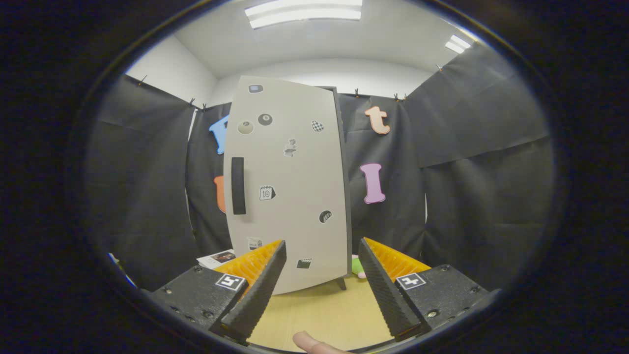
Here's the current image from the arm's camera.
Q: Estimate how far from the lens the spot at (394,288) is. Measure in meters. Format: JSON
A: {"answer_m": 0.068}
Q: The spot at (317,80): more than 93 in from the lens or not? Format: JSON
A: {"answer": false}
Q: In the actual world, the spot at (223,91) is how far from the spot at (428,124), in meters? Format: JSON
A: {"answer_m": 2.200}
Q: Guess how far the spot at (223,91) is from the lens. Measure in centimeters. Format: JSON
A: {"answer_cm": 141.0}
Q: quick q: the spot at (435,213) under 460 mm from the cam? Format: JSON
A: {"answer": false}
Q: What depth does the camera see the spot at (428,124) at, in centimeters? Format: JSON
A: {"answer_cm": 90.8}
